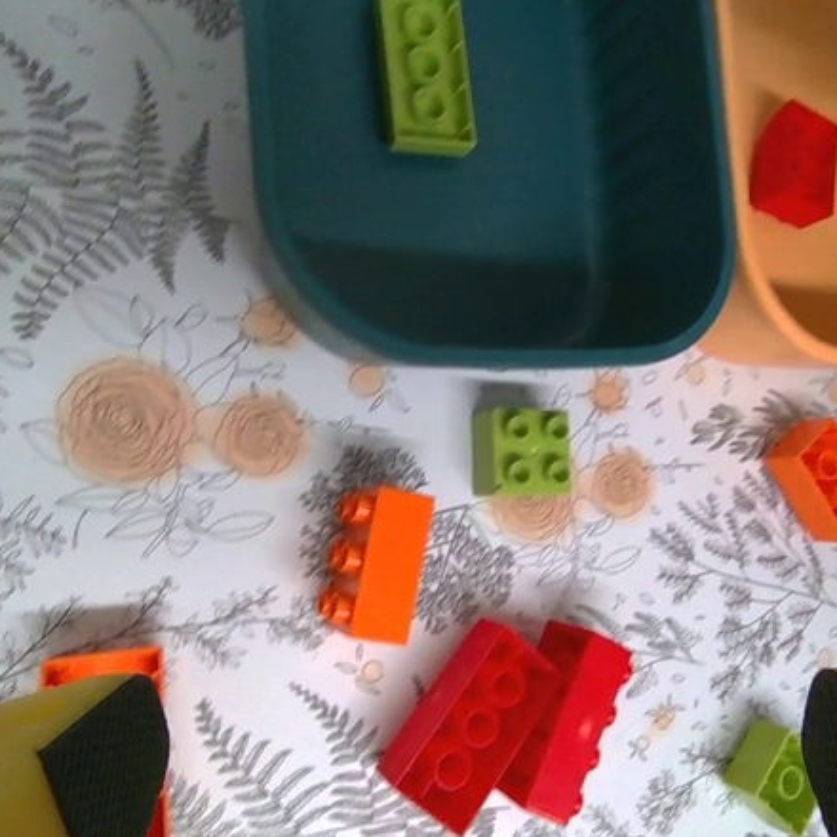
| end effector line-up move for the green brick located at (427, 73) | Left 1.8cm, up 7.3cm |
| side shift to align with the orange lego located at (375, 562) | Left 3.1cm |
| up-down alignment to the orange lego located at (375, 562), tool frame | Down 6.4cm |
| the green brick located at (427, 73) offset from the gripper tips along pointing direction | 23.7cm |
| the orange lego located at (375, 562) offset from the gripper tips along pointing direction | 12.0cm |
